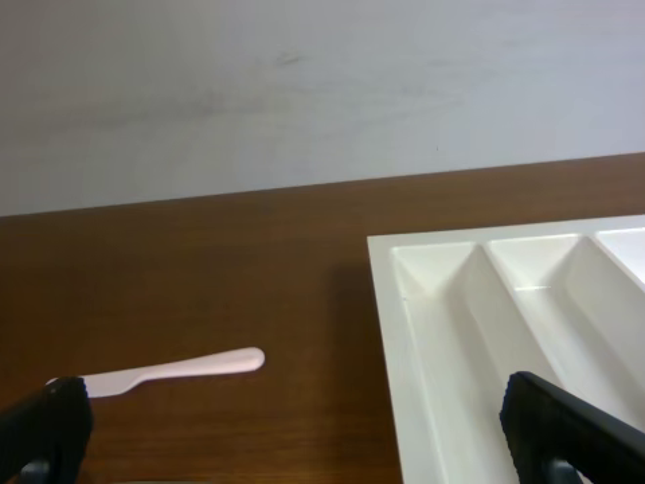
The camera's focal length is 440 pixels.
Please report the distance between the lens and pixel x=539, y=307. About 0.351 m from the camera.
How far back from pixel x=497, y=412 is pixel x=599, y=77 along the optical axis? by 0.276 m
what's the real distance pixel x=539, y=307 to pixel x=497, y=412 Around 0.111 m, point to point.
